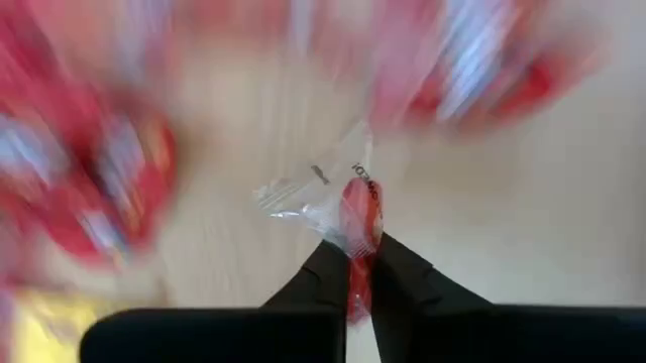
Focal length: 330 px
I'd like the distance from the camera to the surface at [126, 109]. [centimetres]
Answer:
13.6 cm.
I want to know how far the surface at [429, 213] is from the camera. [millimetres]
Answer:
142 mm.
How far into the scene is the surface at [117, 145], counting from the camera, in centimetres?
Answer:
13.4 cm.
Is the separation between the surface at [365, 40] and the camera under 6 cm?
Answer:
No.
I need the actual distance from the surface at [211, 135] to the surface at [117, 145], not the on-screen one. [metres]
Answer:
0.038 m.
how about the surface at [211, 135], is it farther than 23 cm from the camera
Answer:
No.
